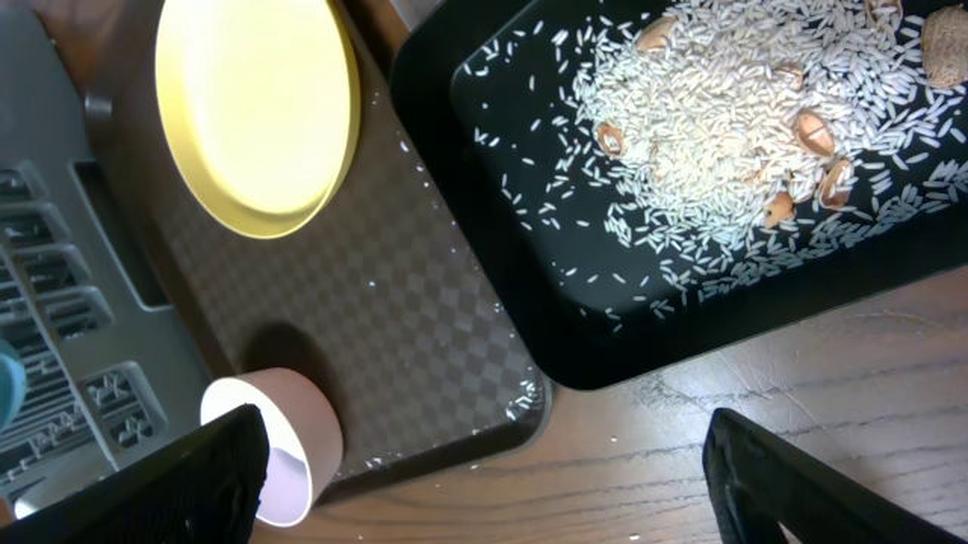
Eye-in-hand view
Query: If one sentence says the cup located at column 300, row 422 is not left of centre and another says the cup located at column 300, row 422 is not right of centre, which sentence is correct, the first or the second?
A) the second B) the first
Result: A)
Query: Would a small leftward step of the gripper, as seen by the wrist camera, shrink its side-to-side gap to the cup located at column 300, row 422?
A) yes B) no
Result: A)
